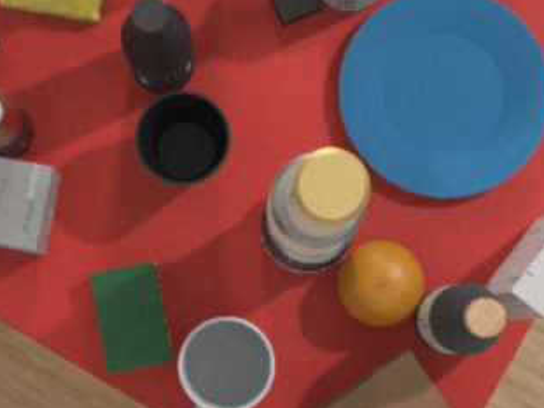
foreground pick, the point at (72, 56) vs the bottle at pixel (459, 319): the bottle at pixel (459, 319)
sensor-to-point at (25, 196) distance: 4.4 ft
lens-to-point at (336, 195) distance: 3.4 ft
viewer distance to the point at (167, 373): 4.6 ft
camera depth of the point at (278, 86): 4.7 ft
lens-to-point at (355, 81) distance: 4.6 ft
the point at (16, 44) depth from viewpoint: 4.7 ft
